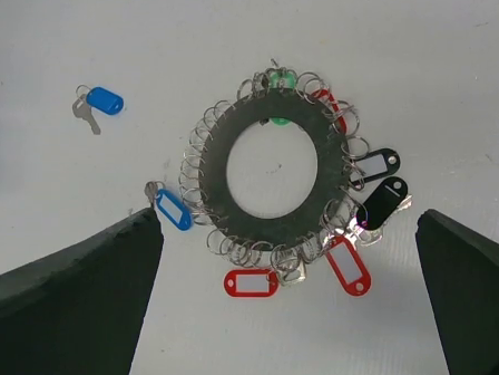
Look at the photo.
Query: In a per-half count of items, which half's total, right or left, does the blue-tagged key at 99,97 add to?
(A) right (B) left
Result: B
Query: Which edge of the image, left or right, should be trimmed inward to remove the red tag at 350,269 while keeping the blue key at 169,203?
(A) left (B) right
Result: B
Query: Turn this picture upside down. Is the red tag at 350,269 then on the left or right of the blue-tagged key at 99,97?
(A) right (B) left
Result: B
Query: Would shifting the gripper to the right, as the camera sees it, shrink its sideways misalignment with the blue key at 169,203?
(A) yes (B) no
Result: B
Query: Were the photo printed and hung upside down on a wall, which of the blue-tagged key at 99,97 or the red tag at 350,269 would be seen nearer the ceiling?
(A) the red tag (B) the blue-tagged key
Result: A
